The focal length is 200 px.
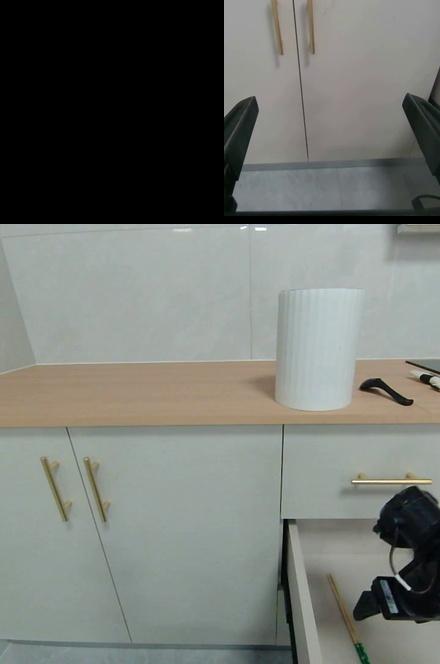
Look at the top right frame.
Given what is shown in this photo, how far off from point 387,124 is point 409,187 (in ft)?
0.92

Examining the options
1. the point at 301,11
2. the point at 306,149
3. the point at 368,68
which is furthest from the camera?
the point at 306,149

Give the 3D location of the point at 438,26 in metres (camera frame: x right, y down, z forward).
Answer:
(0.239, -0.185, 0.462)

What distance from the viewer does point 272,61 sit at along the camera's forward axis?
0.47 meters

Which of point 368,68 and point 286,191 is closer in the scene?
point 368,68

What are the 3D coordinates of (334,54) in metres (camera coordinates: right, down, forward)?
(0.004, -0.128, 0.473)

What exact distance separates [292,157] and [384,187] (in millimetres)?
350

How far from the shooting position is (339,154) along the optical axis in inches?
27.00

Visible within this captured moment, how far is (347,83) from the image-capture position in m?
0.52

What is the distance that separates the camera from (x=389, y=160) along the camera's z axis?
779 millimetres

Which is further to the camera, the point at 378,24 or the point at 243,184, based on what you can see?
the point at 243,184

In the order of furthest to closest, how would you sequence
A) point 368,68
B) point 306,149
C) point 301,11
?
point 306,149 > point 368,68 > point 301,11

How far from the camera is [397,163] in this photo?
780 millimetres

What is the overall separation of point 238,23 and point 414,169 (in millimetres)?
760

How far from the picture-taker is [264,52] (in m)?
0.45

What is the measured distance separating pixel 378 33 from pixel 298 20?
0.595 feet

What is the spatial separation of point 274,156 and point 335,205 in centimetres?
26.9

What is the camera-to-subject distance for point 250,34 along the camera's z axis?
1.391 ft

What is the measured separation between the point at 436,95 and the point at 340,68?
28.5 cm

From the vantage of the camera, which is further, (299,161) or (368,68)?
(299,161)

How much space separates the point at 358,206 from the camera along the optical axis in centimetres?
68.5

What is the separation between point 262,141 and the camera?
24.08 inches

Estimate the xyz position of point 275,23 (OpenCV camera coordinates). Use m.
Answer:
(-0.116, -0.172, 0.394)
